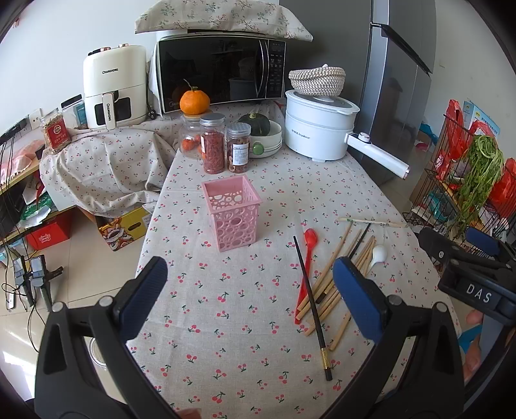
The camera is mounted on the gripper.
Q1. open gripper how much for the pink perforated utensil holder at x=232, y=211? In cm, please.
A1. 7.2cm.

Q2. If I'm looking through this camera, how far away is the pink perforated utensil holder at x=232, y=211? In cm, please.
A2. 28.0cm.

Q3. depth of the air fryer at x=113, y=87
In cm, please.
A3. 42.9cm.

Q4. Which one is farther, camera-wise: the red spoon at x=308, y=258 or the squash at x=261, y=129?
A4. The squash.

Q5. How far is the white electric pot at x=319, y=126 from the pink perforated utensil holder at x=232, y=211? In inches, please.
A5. 14.6in.

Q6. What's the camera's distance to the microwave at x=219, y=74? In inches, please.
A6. 21.3in.

